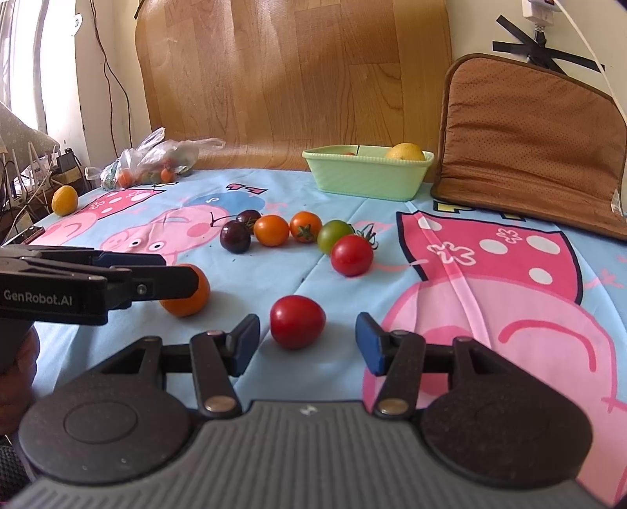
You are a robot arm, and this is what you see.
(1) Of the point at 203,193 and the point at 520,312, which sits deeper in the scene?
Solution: The point at 203,193 lies farther out.
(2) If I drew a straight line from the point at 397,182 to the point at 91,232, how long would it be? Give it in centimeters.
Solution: They're about 42.4 centimetres apart.
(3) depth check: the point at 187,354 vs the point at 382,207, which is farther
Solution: That's the point at 382,207.
